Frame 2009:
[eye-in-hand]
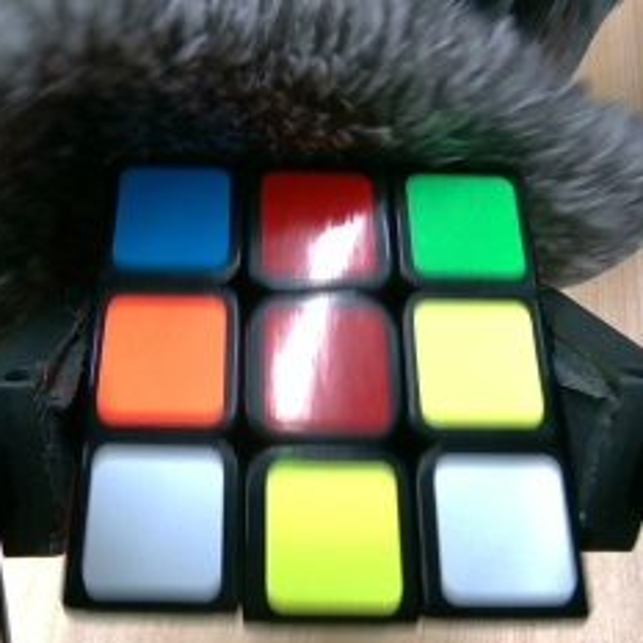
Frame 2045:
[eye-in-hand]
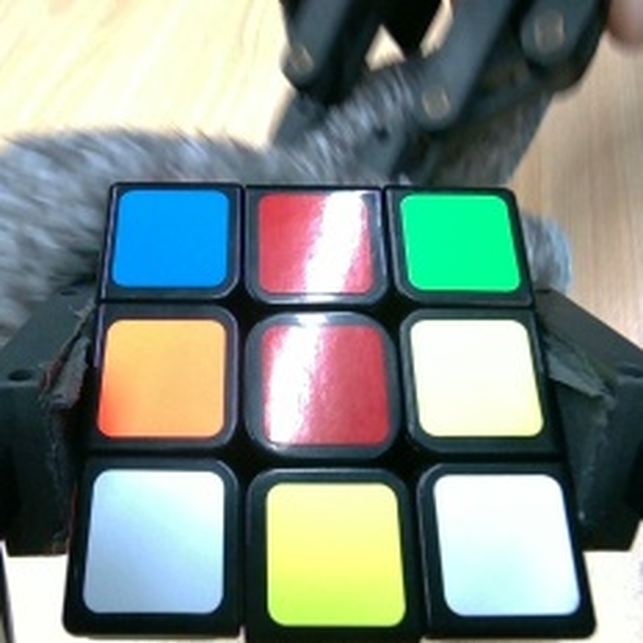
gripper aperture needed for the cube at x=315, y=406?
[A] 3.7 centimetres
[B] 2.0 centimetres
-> B
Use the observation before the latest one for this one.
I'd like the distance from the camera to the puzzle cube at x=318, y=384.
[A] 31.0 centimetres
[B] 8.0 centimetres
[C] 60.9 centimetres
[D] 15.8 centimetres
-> B
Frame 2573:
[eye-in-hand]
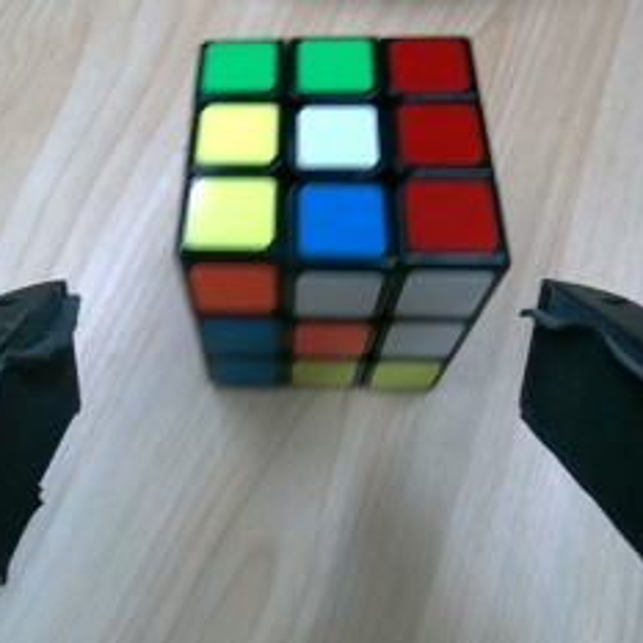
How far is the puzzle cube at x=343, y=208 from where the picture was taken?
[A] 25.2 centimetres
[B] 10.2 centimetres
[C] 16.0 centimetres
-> B
